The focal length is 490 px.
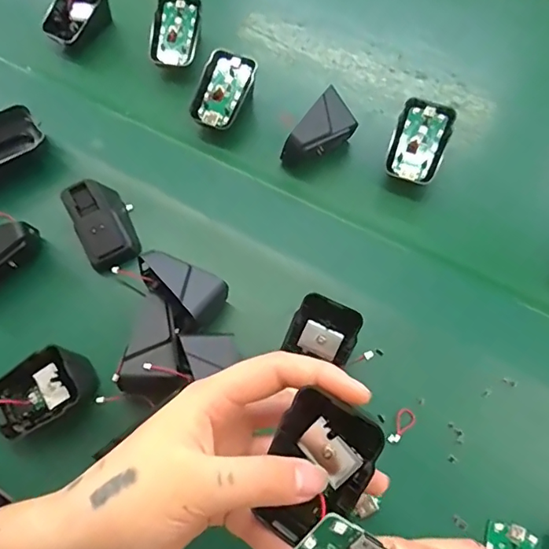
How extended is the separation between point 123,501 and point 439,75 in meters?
0.456

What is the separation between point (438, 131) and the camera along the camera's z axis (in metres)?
0.410

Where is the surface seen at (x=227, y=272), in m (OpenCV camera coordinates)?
(-0.041, -0.002, 0.434)

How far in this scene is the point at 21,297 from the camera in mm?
394

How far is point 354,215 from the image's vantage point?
0.439 meters

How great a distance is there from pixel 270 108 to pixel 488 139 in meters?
0.202

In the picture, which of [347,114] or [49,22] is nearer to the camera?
[347,114]

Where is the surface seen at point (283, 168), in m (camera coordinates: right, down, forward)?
(0.008, -0.095, 0.441)

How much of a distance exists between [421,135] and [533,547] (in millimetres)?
308

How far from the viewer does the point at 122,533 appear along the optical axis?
0.196 metres

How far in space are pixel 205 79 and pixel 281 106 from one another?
0.246ft

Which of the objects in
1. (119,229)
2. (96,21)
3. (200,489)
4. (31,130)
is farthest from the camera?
(96,21)

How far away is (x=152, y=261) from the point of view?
13.82 inches

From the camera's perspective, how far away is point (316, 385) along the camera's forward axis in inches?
8.61

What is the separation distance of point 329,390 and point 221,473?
0.188 ft

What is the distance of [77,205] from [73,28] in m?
0.224

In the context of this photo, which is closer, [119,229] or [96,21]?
[119,229]

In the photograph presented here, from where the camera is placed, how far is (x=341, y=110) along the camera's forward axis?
0.412 metres

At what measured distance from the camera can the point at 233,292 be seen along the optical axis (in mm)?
431

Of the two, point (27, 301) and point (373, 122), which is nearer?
point (27, 301)

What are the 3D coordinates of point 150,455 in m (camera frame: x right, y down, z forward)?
(-0.053, 0.078, 0.211)

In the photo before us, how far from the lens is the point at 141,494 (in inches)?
7.79

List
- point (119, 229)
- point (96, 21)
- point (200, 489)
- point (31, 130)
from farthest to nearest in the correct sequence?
point (96, 21), point (31, 130), point (119, 229), point (200, 489)
